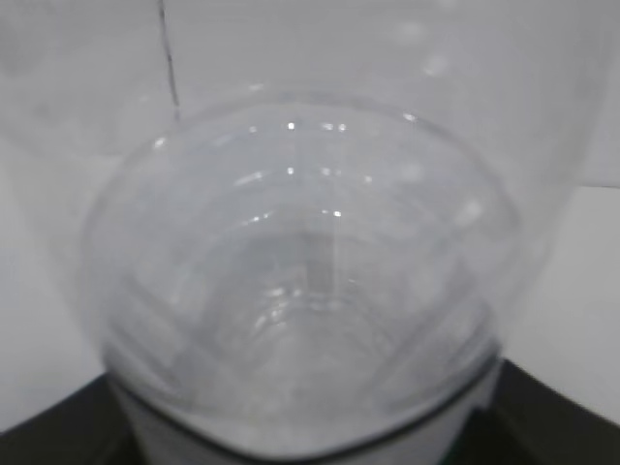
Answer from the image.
Of the spot at [594, 21] and the spot at [48, 331], the shallower in depth is the spot at [48, 331].
Of the spot at [5, 361] and the spot at [18, 244], the more distant from the viewpoint is the spot at [18, 244].
The spot at [599, 319] is at a depth of 290 mm.
From the lens, the spot at [17, 331] is about 269 mm away.
